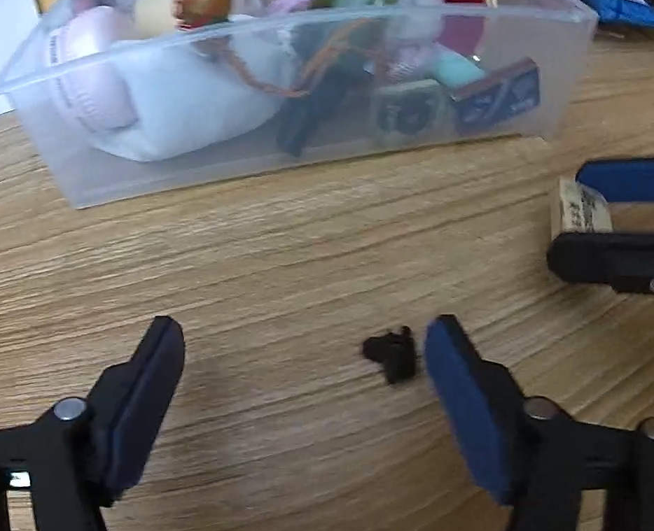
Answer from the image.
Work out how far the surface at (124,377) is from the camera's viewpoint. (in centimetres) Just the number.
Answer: 8.5
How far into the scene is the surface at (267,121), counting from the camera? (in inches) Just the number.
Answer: 6.5
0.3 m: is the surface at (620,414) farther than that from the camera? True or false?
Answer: False.
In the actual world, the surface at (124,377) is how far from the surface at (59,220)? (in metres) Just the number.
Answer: 0.128
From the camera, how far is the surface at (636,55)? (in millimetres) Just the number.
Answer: 290
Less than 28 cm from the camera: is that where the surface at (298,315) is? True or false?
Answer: True.
